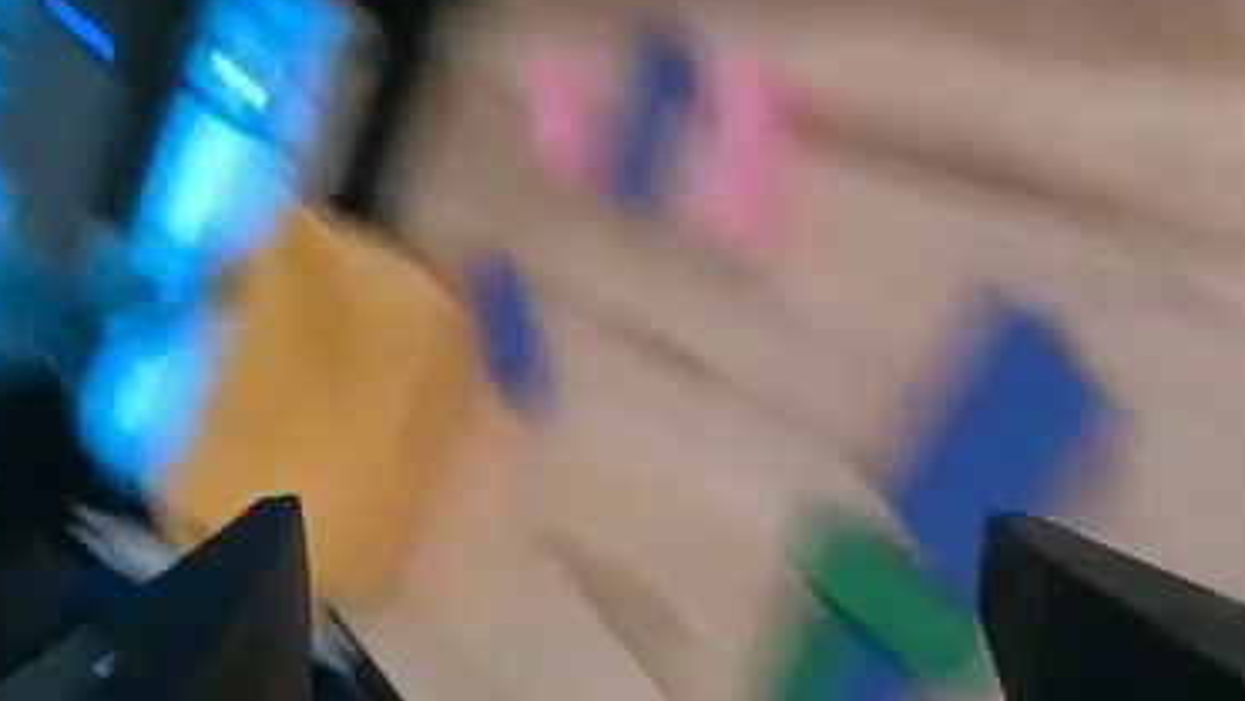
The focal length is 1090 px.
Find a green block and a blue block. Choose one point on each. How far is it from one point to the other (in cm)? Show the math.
Green block: pixel (870, 581), depth ≈ 34.5 cm
Blue block: pixel (1018, 417), depth ≈ 33.1 cm
Offset in the image plane ≈ 6.7 cm
Depth offset = 34.5 - 33.1 = 1.4 cm
Straight-line distance = sqrt(offset in the image plane^2 + depth offset^2) = sqrt(6.7^2 + 1.4^2) = 6.8 cm
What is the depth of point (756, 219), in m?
0.43
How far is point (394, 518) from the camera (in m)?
0.59
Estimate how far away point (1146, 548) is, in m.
0.30
